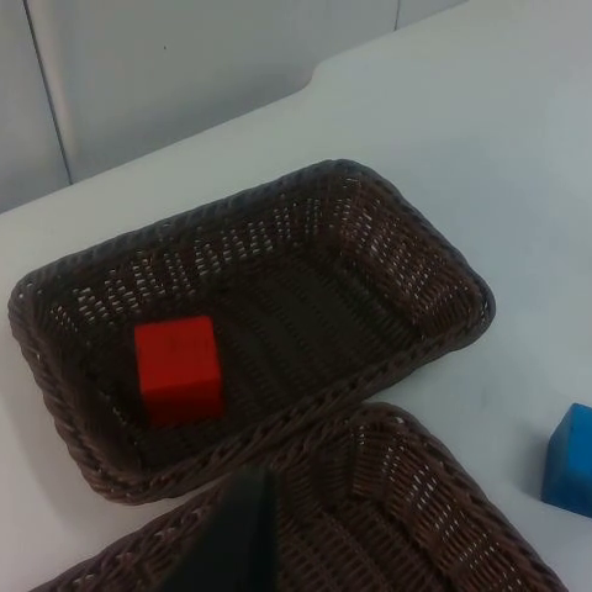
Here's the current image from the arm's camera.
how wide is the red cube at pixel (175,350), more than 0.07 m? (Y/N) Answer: N
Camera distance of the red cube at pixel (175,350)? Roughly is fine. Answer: The camera is 48 cm from the red cube at pixel (175,350).
